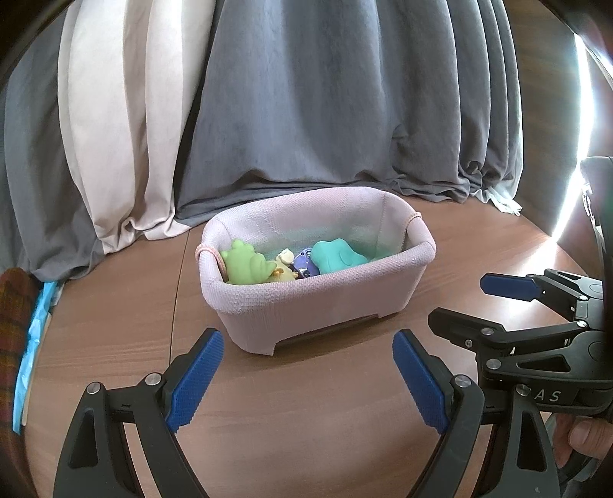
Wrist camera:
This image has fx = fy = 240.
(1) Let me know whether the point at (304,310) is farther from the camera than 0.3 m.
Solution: No.
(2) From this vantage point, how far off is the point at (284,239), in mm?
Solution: About 292 mm.
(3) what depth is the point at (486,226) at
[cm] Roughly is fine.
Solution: About 44 cm.
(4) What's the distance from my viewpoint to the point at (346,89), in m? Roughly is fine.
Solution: About 0.37 m.
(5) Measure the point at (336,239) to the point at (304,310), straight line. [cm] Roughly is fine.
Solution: About 14 cm.
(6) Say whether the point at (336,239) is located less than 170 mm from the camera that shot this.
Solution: No.
